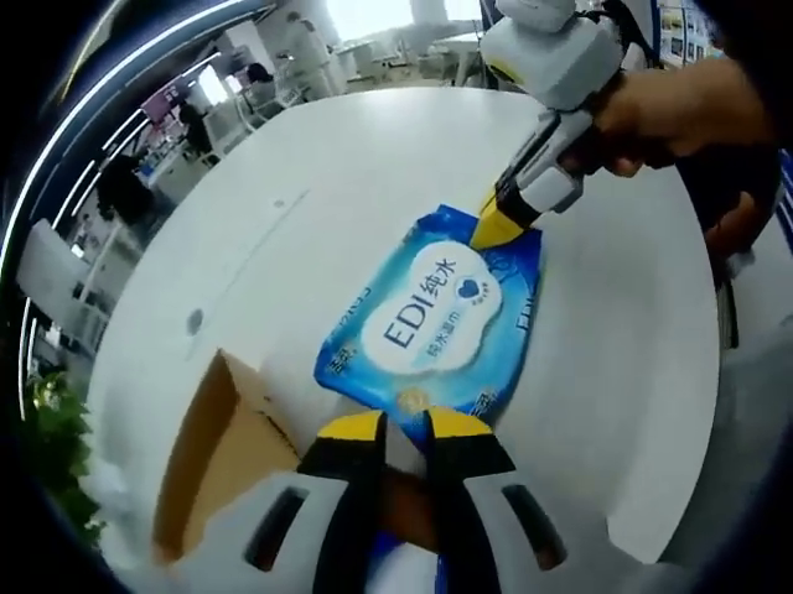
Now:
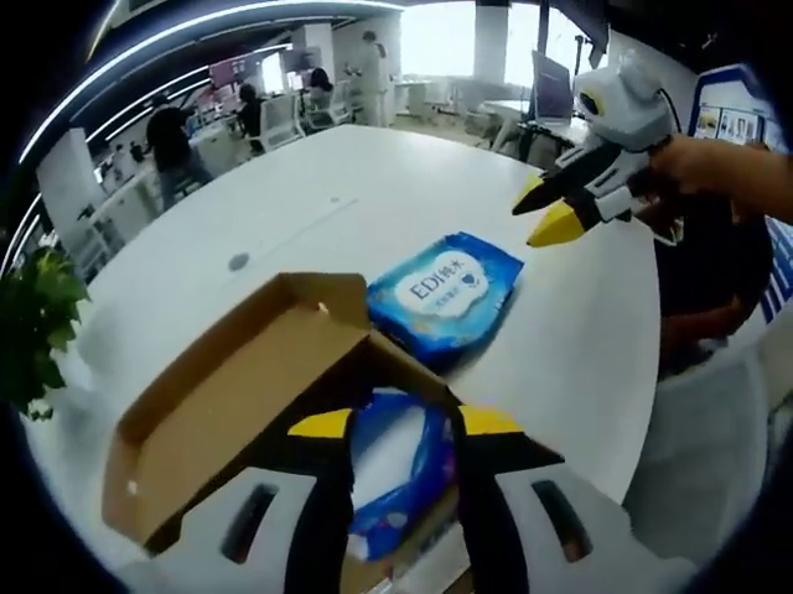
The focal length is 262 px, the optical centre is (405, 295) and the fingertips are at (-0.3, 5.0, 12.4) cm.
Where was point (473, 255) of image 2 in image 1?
[466, 242]
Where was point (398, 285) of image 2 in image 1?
[364, 331]
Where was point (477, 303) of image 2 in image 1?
[491, 328]
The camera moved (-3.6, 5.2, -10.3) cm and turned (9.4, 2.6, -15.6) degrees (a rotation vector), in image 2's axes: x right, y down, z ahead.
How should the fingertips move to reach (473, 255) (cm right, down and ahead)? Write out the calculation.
Same point in image 1: (466, 242)
Lens distortion: small
Without the rotation = (466, 242) rotated by (-9.4, -2.6, 15.6) degrees = (459, 302)
Disparity in y = 302 - 255 = 47 px
Pixels from centre = 302 - 295 = 7 px
Depth = (focal length * move down - pixels from centre * move ahead) / disparity = (262 * 5.2 - 7 * (-10.3)) / 47 = (1362.4 - (-72.1)) / 47 = 1434.5 / 47 = 30.5 cm
Right of the camera ~ 8.1 cm
Down from the camera ~ -4.7 cm
From the fingertips = (right, down, depth) - fingertips = (8.1, -4.7, 30.5) - (-0.3, 5.0, 12.4) = (8.4, -9.7, 18.1) cm
Would the fingertips close on that exact spot? no
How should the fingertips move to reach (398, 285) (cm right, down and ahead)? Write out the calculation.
Same point in image 1: (364, 331)
Lens distortion: small
Without the rotation = (364, 331) rotated by (-9.4, -2.6, 15.6) degrees = (336, 361)
Disparity in y = 361 - 285 = 76 px
Pixels from centre = 361 - 295 = 66 px
Depth = (focal length * move down - pixels from centre * move ahead) / disparity = (262 * 5.2 - 66 * (-10.3)) / 76 = (1362.4 - (-679.8)) / 76 = 2042.2 / 76 = 26.9 cm
Right of the camera = (x - centre x) * depth / focal length = (398 - 405) * 26.9 / 262 = -0.7 cm
Down from the camera = (y - centre y) * depth / focal length = (285 - 295) * 26.9 / 262 = -1.0 cm
From the fingertips = (right, down, depth) - fingertips = (-0.7, -1.0, 26.9) - (-0.3, 5.0, 12.4) = (-0.4, -6.0, 14.5) cm
Would the fingertips close on that exact spot? no
